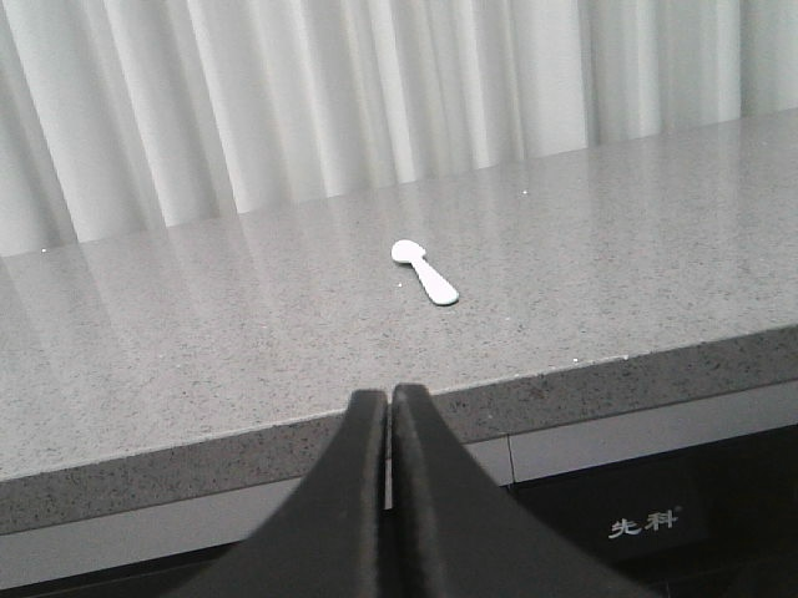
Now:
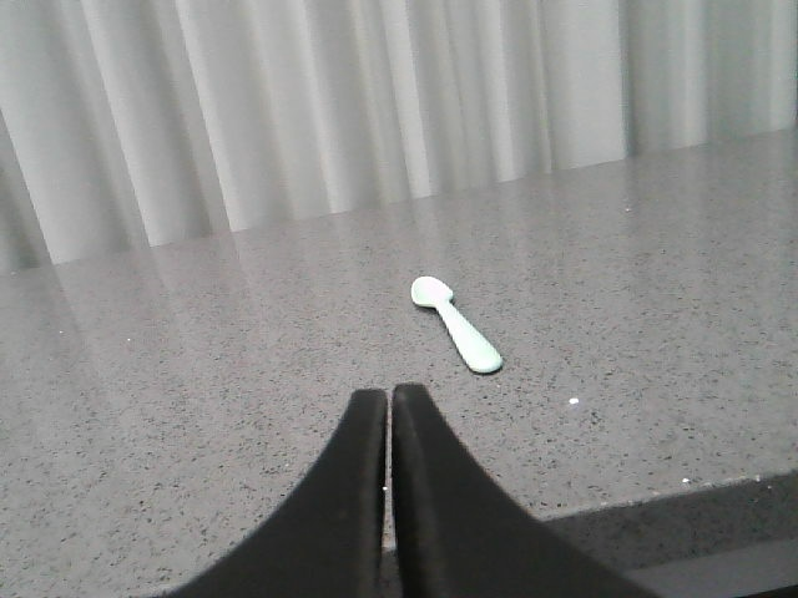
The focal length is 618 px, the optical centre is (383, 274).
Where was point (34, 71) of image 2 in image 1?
[64, 71]
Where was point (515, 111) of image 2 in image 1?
[489, 106]
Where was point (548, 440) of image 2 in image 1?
[484, 342]
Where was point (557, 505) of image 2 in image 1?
[484, 377]
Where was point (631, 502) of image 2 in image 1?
[535, 374]
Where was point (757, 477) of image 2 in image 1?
[625, 357]
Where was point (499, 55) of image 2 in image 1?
[474, 56]
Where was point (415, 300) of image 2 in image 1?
[395, 259]
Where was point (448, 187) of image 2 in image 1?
[431, 174]
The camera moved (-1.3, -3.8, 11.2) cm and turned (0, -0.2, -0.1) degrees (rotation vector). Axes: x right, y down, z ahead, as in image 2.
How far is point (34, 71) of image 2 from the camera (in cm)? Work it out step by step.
In image 1: (64, 71)
Lens distortion: small
Corrected for the turn = (64, 71) rotated by (0, 0.2, 0.1) degrees = (67, 71)
Shift in x = 67 − 34 = 33 px
Pixels from centre = 67 − 383 = -316 px
Depth = (focal length × move right − pixels from centre × move ahead) ÷ shift = (618 × (-1.3) − (-316) × 11.2) ÷ 33 = (-803.4 − (-3539.2)) ÷ 33 = 2735.8 ÷ 33 = 82.9 cm
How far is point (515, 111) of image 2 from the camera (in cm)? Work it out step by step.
In image 1: (489, 106)
Lens distortion: small
Corrected for the turn = (489, 106) rotated by (0, 0.2, 0.1) degrees = (492, 106)
Shift in x = 492 − 515 = -23 px
Pixels from centre = 492 − 383 = 109 px
Depth = (focal length × move right − pixels from centre × move ahead) ÷ shift = (618 × (-1.3) − 109 × 11.2) ÷ (-23) = (-803.4 − 1220.8) ÷ (-23) = -2024.2 ÷ (-23) = 88.0 cm
